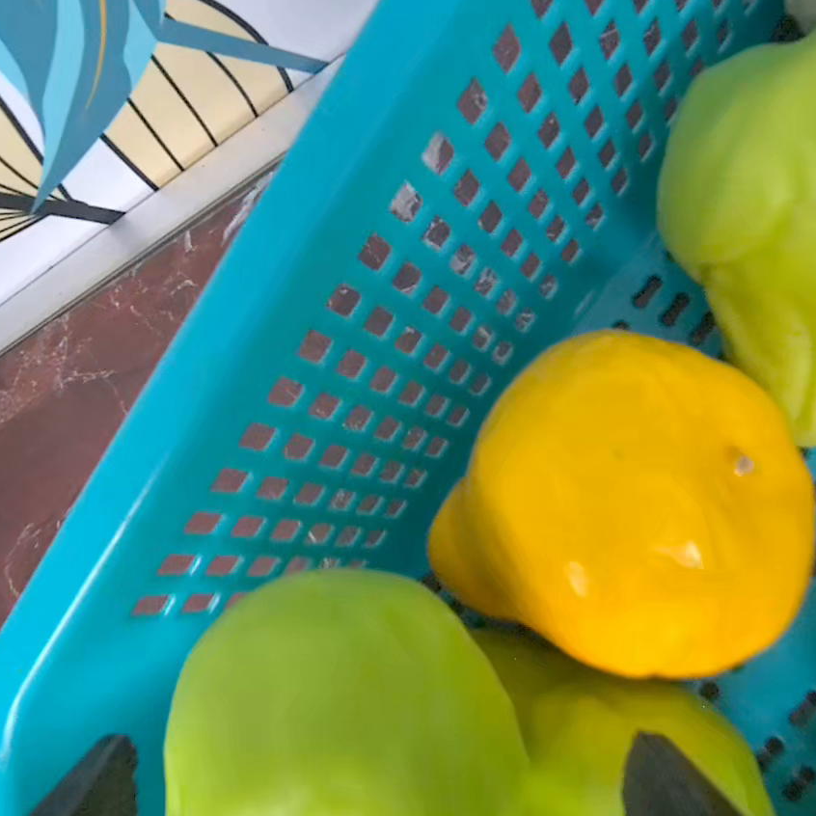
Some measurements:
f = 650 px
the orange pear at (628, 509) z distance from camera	12.4 centimeters.
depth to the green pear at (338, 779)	9.9 centimeters.
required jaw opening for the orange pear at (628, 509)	7.0 centimeters.
